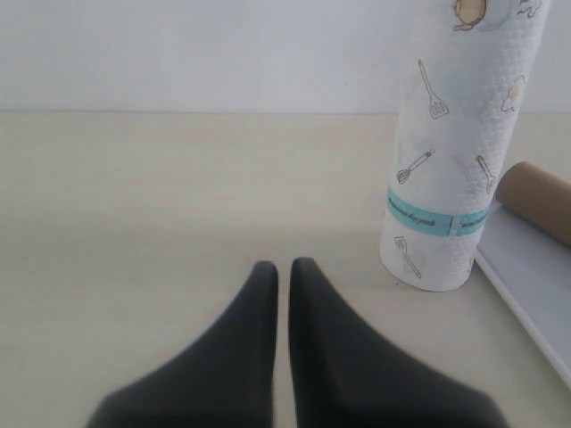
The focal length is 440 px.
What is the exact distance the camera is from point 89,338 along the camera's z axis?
31.1 cm

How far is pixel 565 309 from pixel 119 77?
1.943ft

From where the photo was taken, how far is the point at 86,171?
50.6 cm

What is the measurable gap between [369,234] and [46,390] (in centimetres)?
28.3

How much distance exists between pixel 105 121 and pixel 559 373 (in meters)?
0.590

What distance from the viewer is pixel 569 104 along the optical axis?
68.4 cm

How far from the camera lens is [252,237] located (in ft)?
1.347

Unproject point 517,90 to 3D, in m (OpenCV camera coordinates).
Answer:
(0.148, -0.066, 0.281)

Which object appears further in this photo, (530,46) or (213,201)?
(213,201)

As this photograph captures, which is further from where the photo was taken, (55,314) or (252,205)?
(252,205)

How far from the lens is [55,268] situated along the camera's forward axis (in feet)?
1.212

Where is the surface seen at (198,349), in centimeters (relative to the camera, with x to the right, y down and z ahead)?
(-1.4, 2.5, 7.2)

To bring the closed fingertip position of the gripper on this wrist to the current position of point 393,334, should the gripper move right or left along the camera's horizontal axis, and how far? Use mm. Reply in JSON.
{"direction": "right", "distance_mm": 78}

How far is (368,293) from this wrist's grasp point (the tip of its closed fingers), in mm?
248

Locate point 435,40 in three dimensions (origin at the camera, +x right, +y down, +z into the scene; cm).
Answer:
(9.4, -9.5, 27.5)

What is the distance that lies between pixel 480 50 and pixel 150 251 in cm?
30.0

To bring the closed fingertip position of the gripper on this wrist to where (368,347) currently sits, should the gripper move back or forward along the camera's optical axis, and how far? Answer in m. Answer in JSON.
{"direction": "back", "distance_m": 0.046}

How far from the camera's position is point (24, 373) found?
0.288 metres

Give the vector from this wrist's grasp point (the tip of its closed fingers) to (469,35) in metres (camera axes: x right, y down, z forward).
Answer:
(0.108, -0.126, 0.142)

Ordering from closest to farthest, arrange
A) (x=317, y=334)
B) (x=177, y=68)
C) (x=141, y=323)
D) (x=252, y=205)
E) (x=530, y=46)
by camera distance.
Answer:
(x=317, y=334)
(x=530, y=46)
(x=141, y=323)
(x=252, y=205)
(x=177, y=68)

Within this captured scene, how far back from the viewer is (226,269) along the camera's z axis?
37.3 centimetres

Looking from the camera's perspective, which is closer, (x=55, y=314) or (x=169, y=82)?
(x=55, y=314)

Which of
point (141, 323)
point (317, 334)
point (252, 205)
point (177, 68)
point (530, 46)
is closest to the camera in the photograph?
point (317, 334)

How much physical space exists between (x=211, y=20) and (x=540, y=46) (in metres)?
0.465

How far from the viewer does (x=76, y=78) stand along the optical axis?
62.8 cm

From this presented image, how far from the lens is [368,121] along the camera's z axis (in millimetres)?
652

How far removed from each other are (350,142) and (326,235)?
0.699 ft
